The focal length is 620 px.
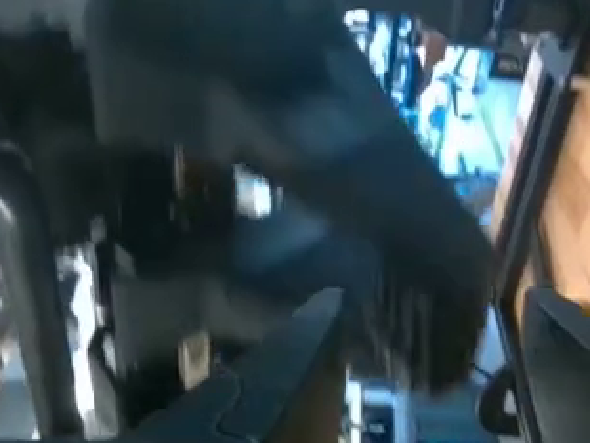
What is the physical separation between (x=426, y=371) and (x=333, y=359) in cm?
3.2

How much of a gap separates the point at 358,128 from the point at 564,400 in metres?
0.059

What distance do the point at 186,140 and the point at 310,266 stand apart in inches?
1.66

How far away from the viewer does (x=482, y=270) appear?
0.330 ft

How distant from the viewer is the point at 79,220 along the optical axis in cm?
15.4

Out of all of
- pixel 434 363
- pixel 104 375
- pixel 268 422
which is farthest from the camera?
pixel 104 375

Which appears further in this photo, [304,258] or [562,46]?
[562,46]

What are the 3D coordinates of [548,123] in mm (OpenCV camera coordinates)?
(268, -104, 619)

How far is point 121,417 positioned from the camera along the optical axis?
6.46 inches

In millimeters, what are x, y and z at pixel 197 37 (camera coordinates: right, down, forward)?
(-18, -34, 118)

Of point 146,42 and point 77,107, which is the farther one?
point 77,107

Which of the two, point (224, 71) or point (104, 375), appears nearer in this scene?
point (224, 71)

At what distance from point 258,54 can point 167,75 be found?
0.019m

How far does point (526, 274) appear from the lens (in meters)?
0.709

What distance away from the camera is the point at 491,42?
0.568 meters

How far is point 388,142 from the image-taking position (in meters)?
0.114

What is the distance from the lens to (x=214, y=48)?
0.119m

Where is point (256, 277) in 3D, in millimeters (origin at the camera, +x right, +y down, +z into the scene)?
(-8, 13, 142)

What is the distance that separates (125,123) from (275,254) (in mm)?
46

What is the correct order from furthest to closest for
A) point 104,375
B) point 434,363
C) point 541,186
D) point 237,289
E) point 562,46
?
point 541,186 → point 562,46 → point 104,375 → point 237,289 → point 434,363

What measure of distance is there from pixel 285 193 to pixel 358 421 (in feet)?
13.677

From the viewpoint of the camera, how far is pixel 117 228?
0.514ft

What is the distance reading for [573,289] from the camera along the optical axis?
56.0 cm
